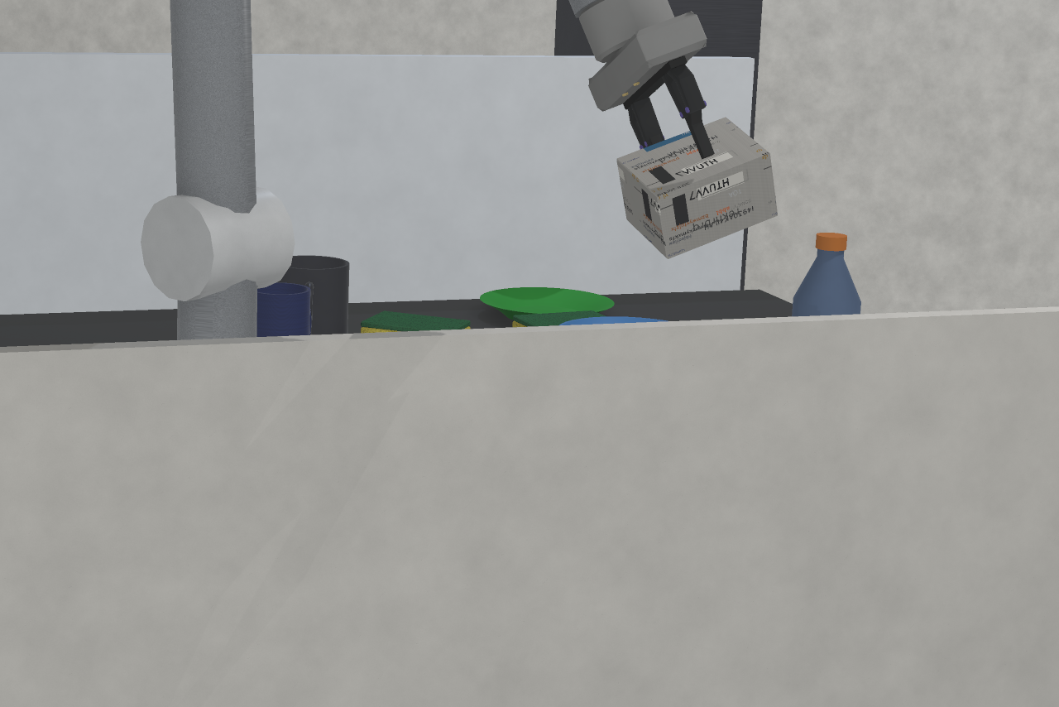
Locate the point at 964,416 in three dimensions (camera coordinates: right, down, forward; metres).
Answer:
(0.394, 0.057, 2.085)

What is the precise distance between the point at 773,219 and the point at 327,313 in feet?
11.222

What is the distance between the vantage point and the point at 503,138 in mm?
2981

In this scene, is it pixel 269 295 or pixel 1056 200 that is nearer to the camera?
pixel 269 295

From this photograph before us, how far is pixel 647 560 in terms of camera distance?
2.001 metres

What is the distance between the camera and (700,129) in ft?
5.737

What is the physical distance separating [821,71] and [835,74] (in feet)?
0.119

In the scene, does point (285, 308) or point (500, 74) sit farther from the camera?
point (500, 74)

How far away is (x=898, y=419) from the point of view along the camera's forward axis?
2061 mm

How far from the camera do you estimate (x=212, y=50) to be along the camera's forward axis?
2076mm

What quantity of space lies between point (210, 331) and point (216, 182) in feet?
0.455

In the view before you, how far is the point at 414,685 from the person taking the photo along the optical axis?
6.389ft

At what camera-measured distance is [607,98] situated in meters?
1.839

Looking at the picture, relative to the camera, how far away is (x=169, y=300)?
2.870 metres

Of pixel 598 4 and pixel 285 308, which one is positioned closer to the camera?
pixel 598 4

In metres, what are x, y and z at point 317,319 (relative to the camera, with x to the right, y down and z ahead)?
(-0.235, -0.037, 2.546)

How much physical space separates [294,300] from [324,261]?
0.814ft

